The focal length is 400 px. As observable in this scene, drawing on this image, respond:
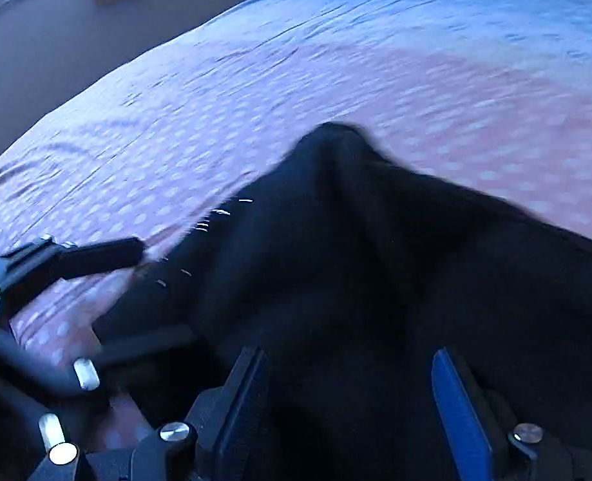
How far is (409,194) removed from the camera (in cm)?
14.4

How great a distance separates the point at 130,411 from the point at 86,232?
0.159 metres

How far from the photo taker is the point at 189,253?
17.3 cm

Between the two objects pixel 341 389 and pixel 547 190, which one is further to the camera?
pixel 547 190

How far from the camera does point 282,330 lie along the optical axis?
129mm

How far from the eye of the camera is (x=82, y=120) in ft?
1.499

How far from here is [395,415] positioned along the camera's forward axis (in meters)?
0.106

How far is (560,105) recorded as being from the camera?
26.2 centimetres

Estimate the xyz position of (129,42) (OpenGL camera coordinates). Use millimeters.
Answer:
(-647, 735, -1264)

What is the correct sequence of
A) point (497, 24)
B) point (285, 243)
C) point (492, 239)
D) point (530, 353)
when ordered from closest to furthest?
1. point (530, 353)
2. point (492, 239)
3. point (285, 243)
4. point (497, 24)

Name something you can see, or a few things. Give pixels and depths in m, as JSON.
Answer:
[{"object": "pants", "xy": [536, 325], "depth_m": 0.103}]

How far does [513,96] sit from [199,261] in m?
0.281

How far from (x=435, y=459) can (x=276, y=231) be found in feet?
0.326

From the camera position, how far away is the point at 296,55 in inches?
17.04

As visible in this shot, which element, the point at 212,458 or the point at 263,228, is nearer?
the point at 212,458

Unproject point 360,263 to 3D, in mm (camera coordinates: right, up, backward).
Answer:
(23, -8, -139)

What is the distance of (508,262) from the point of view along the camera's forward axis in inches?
4.61

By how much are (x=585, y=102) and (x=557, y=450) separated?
0.330 meters
